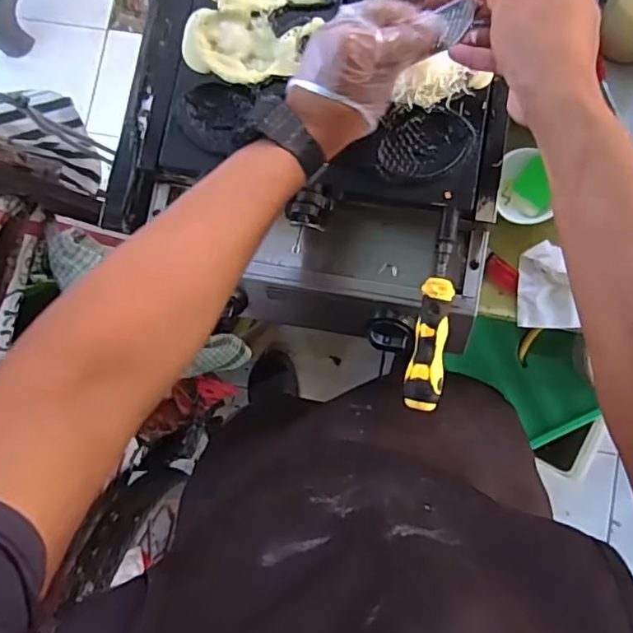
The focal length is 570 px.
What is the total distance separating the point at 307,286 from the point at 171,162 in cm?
18.8

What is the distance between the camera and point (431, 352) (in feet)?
1.721

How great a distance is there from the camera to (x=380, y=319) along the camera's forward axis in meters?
0.601

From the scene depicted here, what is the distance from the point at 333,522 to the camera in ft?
1.153

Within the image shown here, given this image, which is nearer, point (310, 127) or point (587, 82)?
point (587, 82)

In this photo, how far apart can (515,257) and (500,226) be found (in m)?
0.042

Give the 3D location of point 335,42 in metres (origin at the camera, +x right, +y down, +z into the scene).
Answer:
(0.015, -0.211, 0.421)

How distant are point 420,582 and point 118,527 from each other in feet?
3.094

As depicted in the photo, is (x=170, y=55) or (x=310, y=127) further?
(x=170, y=55)

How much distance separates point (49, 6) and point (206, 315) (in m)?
1.516

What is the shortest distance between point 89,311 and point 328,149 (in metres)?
0.216

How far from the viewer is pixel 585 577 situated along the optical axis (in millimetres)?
281

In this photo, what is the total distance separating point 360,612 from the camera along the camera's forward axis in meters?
0.256

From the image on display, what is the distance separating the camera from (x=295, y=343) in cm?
143.8

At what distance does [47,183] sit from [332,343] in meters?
0.785

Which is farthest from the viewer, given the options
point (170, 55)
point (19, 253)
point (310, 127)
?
point (19, 253)

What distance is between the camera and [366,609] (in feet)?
0.842

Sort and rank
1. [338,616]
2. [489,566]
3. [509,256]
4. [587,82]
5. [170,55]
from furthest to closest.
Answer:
[509,256] > [170,55] > [587,82] > [489,566] > [338,616]

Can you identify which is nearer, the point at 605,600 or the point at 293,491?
the point at 605,600

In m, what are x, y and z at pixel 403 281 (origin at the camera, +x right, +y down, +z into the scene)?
(0.095, -0.040, 0.603)

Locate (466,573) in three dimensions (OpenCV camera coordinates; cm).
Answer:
(7.2, 11.8, 27.8)

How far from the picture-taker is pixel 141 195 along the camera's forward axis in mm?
624

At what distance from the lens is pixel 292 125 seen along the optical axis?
0.432 metres
